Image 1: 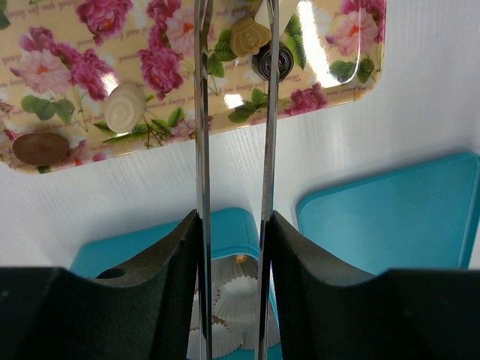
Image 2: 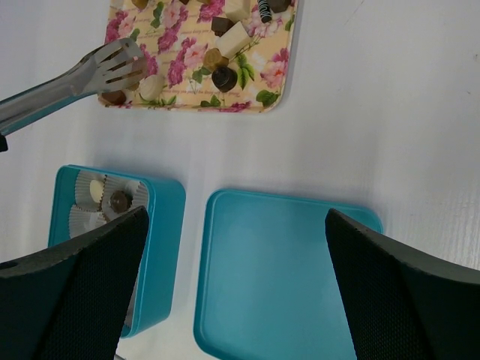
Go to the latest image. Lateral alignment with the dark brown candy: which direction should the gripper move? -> Left
